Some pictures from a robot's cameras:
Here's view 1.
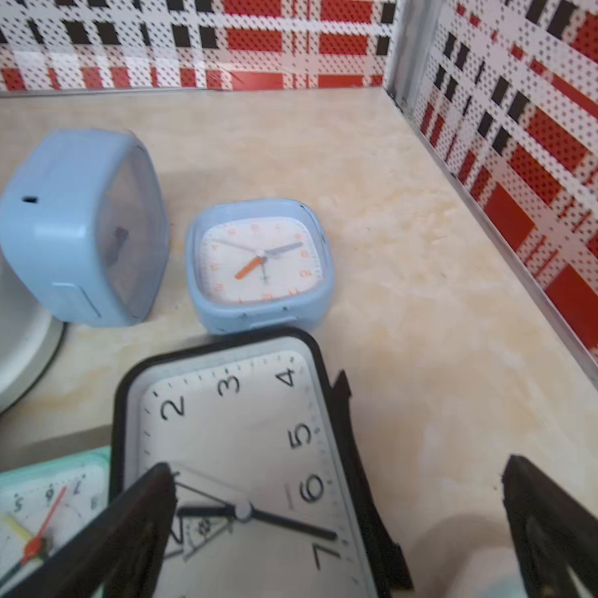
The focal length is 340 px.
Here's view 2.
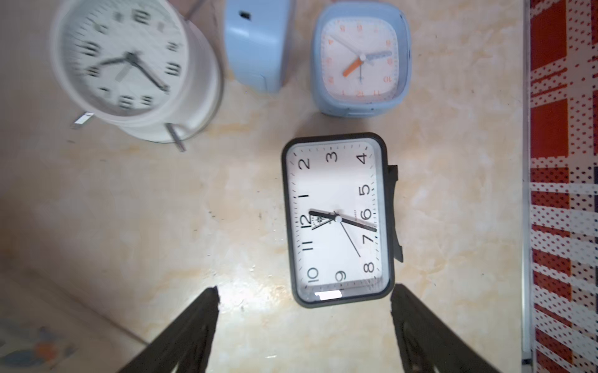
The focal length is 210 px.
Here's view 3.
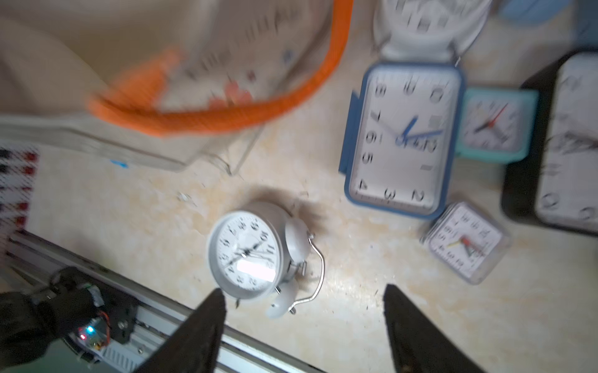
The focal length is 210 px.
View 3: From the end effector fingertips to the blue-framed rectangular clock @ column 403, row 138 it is 197 mm.
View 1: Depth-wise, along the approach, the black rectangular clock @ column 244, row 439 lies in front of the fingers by 49 mm.
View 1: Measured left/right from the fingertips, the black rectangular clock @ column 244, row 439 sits 42 mm left.
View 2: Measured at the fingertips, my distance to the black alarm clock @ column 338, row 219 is 108 mm.
